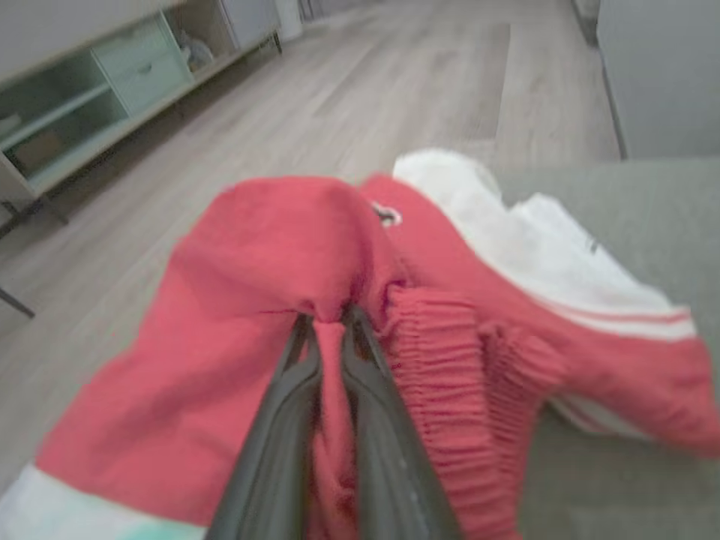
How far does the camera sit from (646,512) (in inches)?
4.79

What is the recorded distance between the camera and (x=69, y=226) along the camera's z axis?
1318mm

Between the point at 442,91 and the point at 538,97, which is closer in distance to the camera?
the point at 538,97

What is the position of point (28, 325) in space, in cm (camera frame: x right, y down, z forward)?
(-92.3, 15.2, 92.3)

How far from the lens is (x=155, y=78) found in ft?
5.351

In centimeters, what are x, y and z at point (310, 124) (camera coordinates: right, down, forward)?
(-19.7, -57.8, 147.3)

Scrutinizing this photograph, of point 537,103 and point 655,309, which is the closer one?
point 655,309

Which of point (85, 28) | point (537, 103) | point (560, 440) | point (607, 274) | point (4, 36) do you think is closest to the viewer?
point (560, 440)

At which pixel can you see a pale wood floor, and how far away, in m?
(375,97), 1.524 m

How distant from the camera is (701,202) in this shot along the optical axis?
223 mm

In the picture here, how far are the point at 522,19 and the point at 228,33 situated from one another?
5.084 feet

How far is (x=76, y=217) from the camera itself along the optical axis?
1.364 metres

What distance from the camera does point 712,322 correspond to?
16.4 centimetres

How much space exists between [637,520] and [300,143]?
140.2cm

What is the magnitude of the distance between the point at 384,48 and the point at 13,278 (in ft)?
6.532

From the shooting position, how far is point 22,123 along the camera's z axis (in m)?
1.295

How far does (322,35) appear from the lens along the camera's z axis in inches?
102.85

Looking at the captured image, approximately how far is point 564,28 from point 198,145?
5.428 ft
